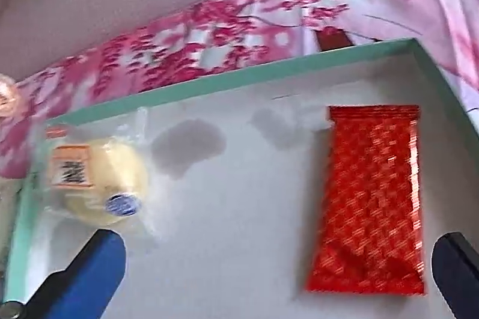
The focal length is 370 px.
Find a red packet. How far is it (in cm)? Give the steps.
Pixel: (369, 203)
Edge pixels: (321, 200), (421, 200)
Apparent span = 421 − 321 = 100 px
Real span ≈ 5.5 cm
Distance from the camera = focal length × real span ÷ apparent span = 370 × 5.5 ÷ 100 = 20.4 cm
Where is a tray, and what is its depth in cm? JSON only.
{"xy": [450, 86], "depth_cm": 21.1}
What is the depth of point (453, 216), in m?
0.185
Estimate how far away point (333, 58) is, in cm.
24.9
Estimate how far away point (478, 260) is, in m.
0.083
